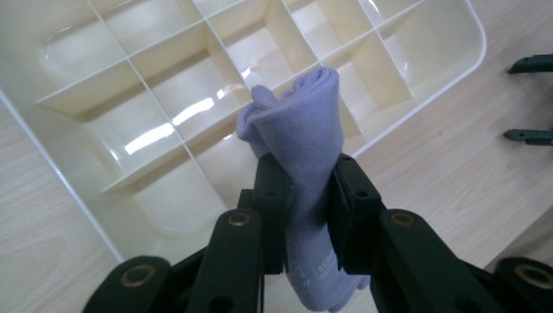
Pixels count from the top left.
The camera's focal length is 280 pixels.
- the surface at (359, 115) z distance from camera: 10.6 in
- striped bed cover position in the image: not in the image
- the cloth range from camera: 3.5 in
